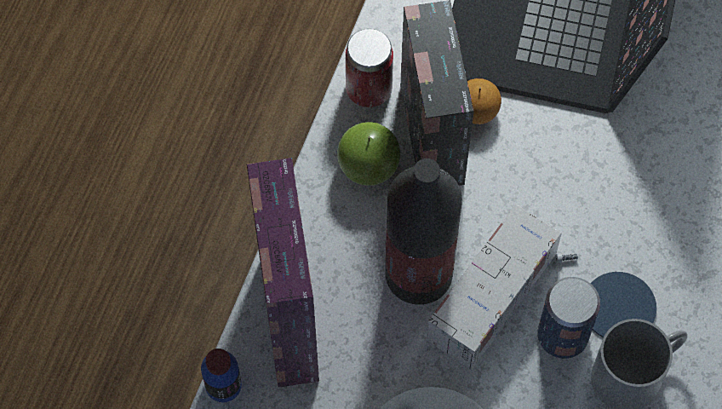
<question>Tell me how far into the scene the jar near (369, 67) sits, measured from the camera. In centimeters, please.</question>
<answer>approximately 229 centimetres</answer>
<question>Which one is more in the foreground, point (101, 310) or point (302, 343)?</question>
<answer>point (302, 343)</answer>
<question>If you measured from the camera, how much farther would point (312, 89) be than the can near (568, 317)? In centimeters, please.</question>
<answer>approximately 108 centimetres</answer>
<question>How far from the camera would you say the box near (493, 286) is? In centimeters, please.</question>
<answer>approximately 221 centimetres</answer>
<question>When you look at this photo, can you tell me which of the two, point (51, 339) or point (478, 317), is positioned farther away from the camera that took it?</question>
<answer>point (51, 339)</answer>
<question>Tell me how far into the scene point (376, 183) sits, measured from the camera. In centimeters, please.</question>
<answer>approximately 231 centimetres</answer>
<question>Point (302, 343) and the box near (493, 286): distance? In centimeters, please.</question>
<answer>approximately 27 centimetres</answer>
